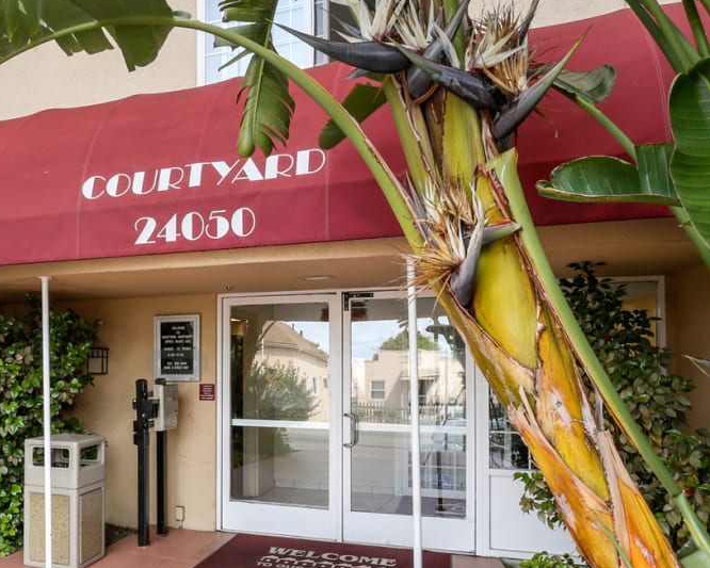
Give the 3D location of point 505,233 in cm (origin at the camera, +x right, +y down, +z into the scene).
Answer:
(53, -17, 207)

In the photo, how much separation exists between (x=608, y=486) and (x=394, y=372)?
395 cm

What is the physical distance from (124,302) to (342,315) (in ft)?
8.80

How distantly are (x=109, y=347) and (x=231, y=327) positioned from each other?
1624 millimetres

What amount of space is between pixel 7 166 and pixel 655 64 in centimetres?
480

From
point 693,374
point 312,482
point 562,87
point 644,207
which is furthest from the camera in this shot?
point 312,482

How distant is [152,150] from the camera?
430 centimetres

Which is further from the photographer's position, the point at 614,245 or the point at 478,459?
the point at 478,459

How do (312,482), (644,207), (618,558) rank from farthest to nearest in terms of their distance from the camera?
(312,482)
(644,207)
(618,558)

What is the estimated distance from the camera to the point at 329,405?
231 inches

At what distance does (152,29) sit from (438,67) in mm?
1730

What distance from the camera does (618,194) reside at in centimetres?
216

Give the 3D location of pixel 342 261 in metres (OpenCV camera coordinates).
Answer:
(-0.11, -0.16, 4.34)

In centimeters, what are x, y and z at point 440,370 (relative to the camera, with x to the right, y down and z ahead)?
(87, 91, 580)

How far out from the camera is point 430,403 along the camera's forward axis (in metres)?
5.77

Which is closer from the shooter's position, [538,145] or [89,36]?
[89,36]

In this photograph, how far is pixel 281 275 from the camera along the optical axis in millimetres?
5016

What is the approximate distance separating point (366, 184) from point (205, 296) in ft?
10.3

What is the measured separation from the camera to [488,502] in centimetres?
547

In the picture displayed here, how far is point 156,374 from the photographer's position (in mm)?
6209

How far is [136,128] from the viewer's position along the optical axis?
4.48 m

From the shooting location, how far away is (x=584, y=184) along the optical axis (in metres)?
2.15
